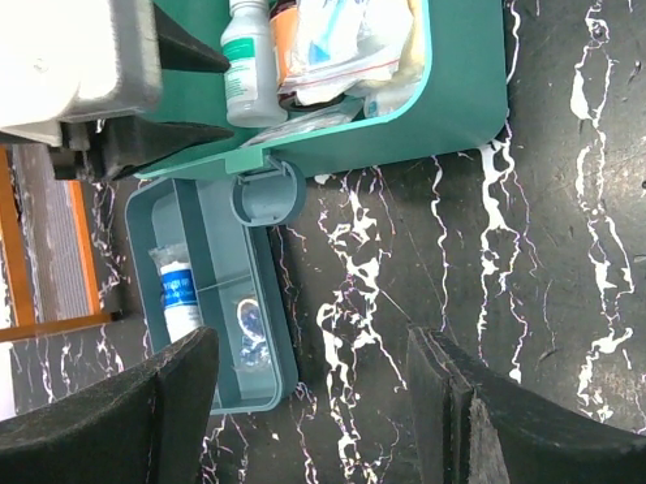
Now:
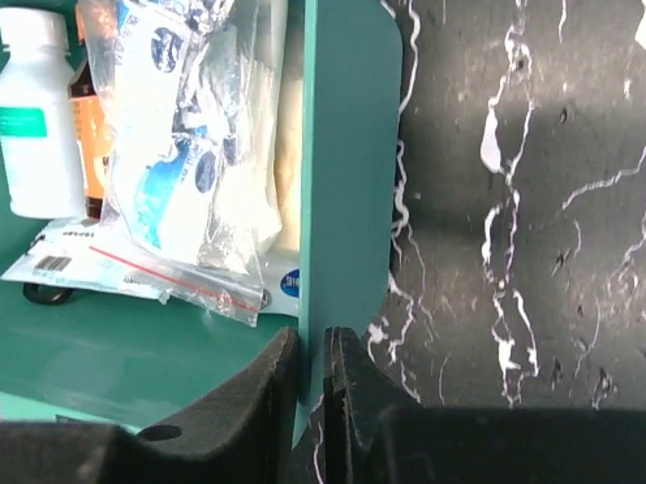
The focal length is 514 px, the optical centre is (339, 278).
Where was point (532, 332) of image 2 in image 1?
[625, 252]
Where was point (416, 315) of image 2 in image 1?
[522, 247]
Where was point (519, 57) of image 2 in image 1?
[597, 29]
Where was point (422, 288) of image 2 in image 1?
[526, 222]
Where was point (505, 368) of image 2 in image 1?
[603, 289]
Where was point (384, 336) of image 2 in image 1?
[495, 268]
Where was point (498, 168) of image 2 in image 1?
[586, 116]
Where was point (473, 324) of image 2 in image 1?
[571, 250]
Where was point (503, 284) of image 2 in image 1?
[596, 211]
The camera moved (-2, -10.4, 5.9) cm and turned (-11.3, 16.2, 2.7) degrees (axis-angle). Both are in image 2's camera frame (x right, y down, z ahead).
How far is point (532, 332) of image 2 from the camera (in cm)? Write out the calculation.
Match in image 1: (625, 252)
Lens distortion: small
With the camera's turn undone = (625, 252) rotated by (11.3, -16.2, -2.7) degrees = (458, 146)
Shift in y = 146 - 332 = -186 px
Pixels from centre = 146 - 278 = -132 px
Depth = (focal length · move down - pixels from centre · move ahead) / shift = (514 · (-10.4) - (-132) · 5.9) / (-186) = (-5345.6 - (-778.8)) / (-186) = -4566.8 / (-186) = 24.6 cm
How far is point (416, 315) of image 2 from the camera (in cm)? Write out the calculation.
Match in image 1: (522, 247)
Lens distortion: small
With the camera's turn undone = (522, 247) rotated by (11.3, -16.2, -2.7) degrees = (368, 142)
Shift in y = 142 - 315 = -173 px
Pixels from centre = 142 - 278 = -136 px
Depth = (focal length · move down - pixels from centre · move ahead) / shift = (514 · (-10.4) - (-136) · 5.9) / (-173) = (-5345.6 - (-802.4)) / (-173) = -4543.2 / (-173) = 26.3 cm
